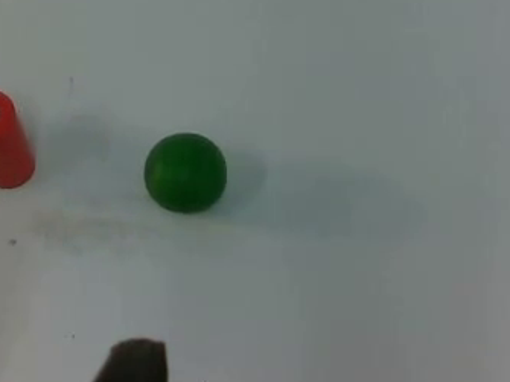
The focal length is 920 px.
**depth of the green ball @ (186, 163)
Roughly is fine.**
approximately 48 cm

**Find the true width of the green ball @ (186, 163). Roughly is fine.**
approximately 4 cm

